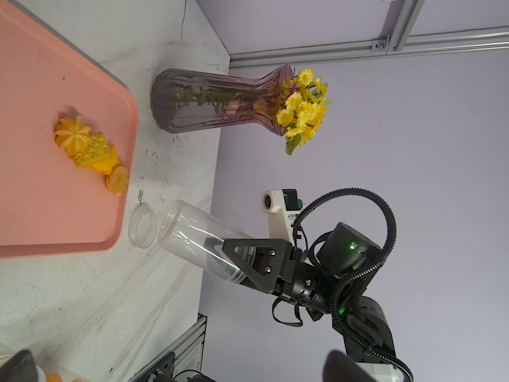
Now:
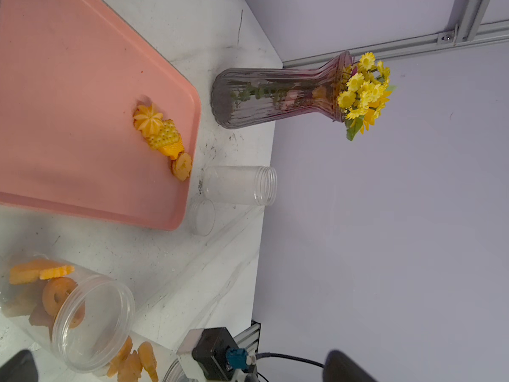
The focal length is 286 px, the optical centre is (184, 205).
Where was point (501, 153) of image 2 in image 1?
[419, 160]
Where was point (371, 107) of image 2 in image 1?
[308, 124]
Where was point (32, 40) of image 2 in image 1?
out of view
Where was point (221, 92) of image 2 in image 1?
[162, 95]
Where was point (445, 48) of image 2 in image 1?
[379, 55]
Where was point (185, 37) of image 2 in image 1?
[118, 34]
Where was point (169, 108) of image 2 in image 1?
[100, 117]
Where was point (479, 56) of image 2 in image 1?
[406, 66]
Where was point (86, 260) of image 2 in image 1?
[0, 303]
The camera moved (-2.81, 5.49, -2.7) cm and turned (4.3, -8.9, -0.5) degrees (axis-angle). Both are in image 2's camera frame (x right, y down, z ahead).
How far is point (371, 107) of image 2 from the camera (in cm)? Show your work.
Same point in image 1: (308, 124)
Lens distortion: small, but non-square pixels can throw off triangulation
Estimated depth ≈ 40.5 cm
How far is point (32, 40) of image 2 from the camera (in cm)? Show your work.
Same point in image 1: out of view, so can't triangulate
Estimated depth ≈ 26.7 cm
